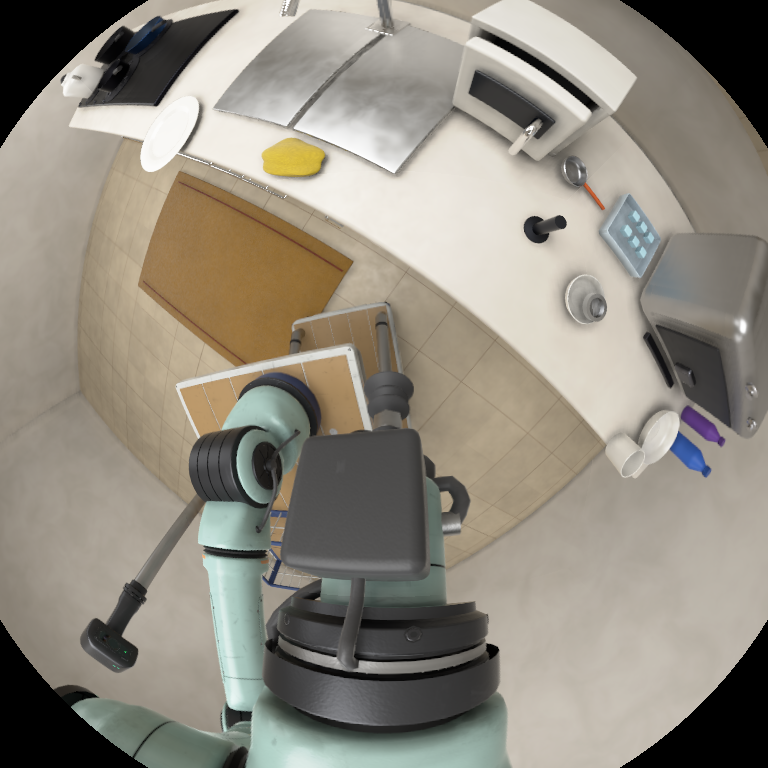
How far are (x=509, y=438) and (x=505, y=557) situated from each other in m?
1.108

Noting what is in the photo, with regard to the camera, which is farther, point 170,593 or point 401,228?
point 170,593

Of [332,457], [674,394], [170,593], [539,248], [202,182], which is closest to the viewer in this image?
[332,457]

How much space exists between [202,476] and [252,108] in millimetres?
744

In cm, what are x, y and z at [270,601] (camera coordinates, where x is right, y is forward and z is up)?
(-122.4, 208.6, -234.6)

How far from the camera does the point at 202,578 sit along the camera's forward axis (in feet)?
6.004

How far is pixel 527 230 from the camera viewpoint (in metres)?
0.408

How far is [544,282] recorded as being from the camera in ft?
1.462

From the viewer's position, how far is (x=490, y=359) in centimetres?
142.0

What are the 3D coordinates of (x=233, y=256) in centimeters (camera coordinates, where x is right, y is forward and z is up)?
(-89.0, 131.3, 75.4)

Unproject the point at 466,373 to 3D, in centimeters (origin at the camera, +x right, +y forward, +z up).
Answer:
(46.0, 146.6, 5.9)

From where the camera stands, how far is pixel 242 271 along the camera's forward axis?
134.5 centimetres

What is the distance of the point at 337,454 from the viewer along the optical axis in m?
0.064

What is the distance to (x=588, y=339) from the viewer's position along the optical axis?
473 mm

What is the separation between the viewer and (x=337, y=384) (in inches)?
19.45

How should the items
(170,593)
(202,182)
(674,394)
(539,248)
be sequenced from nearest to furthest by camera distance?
1. (539,248)
2. (674,394)
3. (202,182)
4. (170,593)

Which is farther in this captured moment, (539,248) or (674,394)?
(674,394)

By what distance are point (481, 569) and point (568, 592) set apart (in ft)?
2.993

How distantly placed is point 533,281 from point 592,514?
1808 millimetres

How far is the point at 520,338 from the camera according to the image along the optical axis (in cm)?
49.5

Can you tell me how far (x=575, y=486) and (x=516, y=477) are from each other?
0.533m

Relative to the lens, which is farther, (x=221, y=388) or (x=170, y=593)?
(x=170, y=593)

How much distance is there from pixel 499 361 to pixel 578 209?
1099mm
